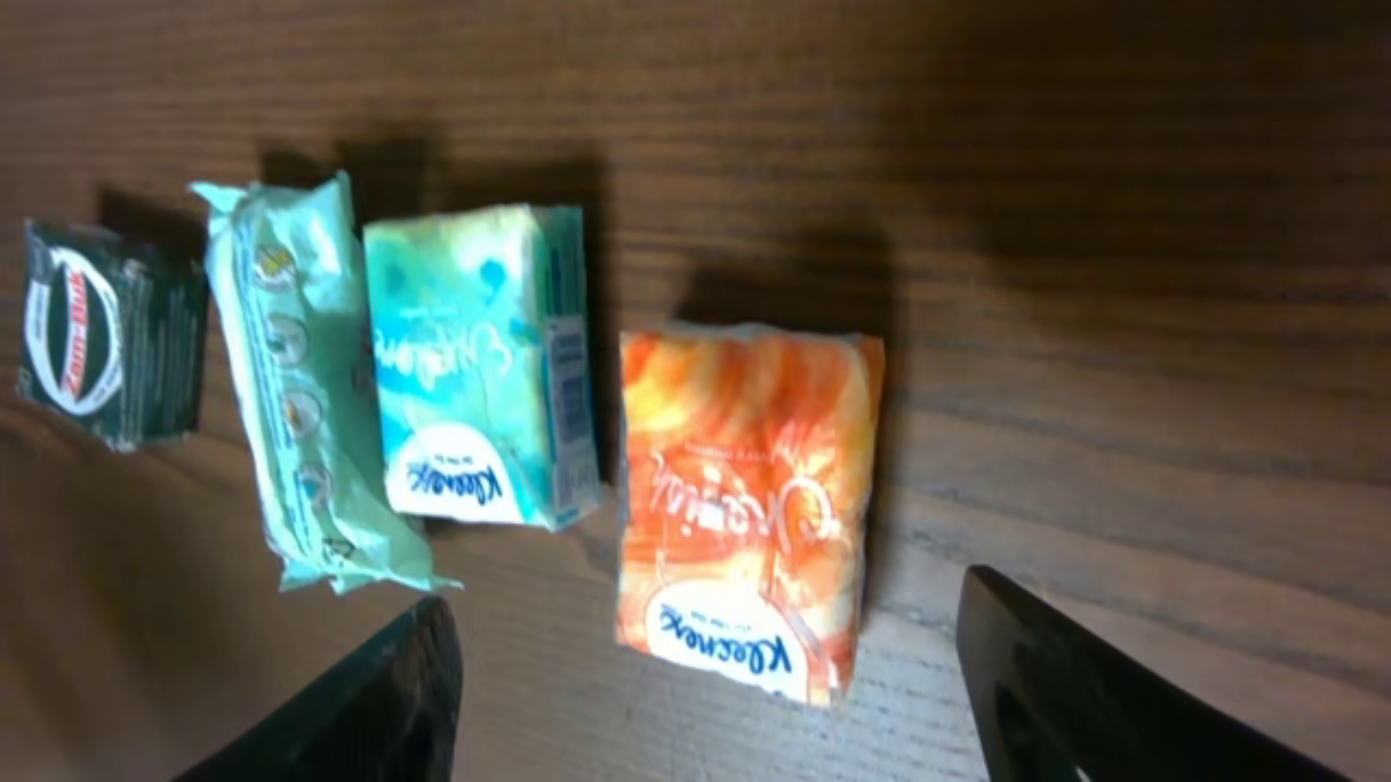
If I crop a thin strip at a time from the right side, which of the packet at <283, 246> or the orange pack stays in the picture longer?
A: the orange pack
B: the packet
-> B
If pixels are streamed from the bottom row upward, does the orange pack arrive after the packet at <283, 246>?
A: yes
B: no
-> B
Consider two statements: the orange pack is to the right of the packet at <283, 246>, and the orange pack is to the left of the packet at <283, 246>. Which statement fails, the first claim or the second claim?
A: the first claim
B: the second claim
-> B
